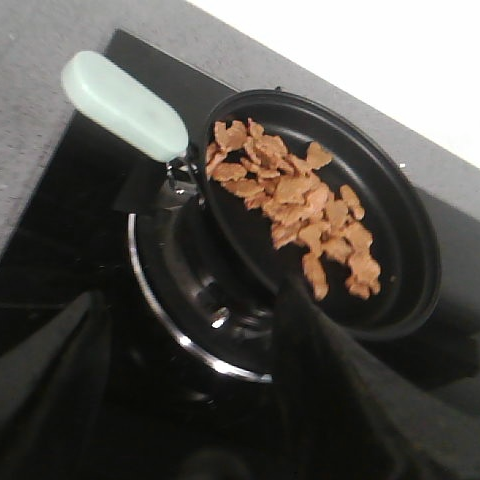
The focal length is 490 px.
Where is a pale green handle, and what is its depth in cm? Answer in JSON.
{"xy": [98, 87], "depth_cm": 20.3}
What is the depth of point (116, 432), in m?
0.249
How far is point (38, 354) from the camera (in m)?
0.086
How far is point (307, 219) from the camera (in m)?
0.287
